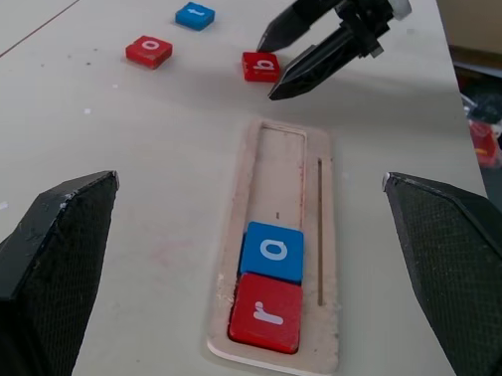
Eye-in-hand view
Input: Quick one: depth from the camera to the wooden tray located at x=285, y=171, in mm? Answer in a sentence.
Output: In camera coordinates, the wooden tray located at x=285, y=171 has a depth of 256 mm.
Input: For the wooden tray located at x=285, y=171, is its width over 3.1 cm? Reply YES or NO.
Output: YES.
